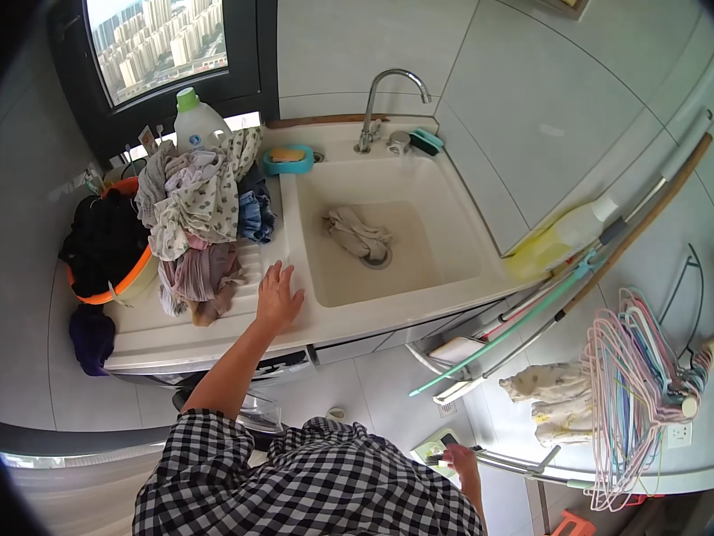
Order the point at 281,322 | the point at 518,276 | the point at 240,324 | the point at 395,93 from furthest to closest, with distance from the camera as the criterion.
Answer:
1. the point at 395,93
2. the point at 518,276
3. the point at 240,324
4. the point at 281,322

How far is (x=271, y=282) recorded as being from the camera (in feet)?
1.70

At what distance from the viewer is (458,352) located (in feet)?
3.67

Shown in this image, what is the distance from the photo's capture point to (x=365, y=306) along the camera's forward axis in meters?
0.58

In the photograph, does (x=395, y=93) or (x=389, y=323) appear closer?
(x=389, y=323)

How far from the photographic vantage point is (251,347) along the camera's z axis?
416 millimetres

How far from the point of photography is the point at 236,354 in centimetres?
39.9

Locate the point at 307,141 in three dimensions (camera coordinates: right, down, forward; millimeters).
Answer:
(-153, -376, 748)

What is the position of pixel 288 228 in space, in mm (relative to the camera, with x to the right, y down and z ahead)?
(-166, -95, 643)

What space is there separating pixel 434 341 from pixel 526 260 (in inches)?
35.02

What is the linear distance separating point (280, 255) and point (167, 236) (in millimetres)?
261

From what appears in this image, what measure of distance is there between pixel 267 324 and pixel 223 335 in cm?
15.3

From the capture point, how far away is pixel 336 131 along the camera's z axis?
2.454 feet

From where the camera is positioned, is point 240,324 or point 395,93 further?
point 395,93

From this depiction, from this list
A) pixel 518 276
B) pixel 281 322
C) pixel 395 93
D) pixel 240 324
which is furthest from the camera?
pixel 395 93

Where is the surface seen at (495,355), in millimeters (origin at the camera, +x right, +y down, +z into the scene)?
(548, 350, 954)

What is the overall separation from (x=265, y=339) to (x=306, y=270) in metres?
0.20

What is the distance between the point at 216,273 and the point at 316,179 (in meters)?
0.45

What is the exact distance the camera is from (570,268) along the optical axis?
21.83 inches

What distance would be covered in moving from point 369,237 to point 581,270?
2.029 ft

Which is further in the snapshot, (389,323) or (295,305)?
(389,323)

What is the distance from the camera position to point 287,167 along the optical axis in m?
0.71

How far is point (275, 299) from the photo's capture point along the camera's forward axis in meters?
0.49
